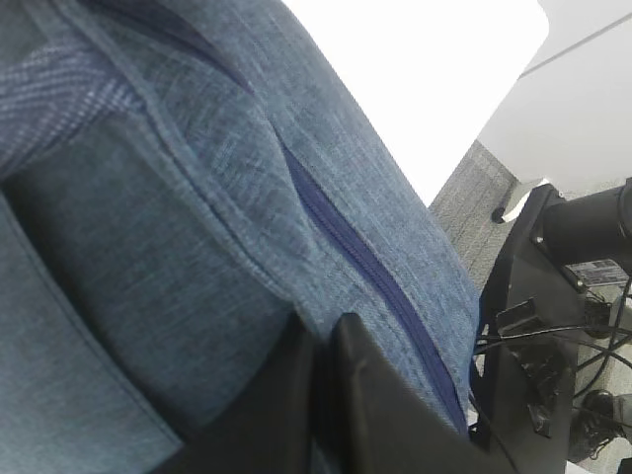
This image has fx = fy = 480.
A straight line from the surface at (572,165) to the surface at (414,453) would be 61.0 in long.
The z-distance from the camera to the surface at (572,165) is 55.9 in.
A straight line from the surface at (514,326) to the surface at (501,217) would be 42.9 in long.
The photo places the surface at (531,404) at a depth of 20.0 in.
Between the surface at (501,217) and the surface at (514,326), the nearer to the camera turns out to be the surface at (514,326).
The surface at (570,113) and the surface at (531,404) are 38.8 in apart.
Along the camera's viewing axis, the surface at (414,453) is 2.5 in out.
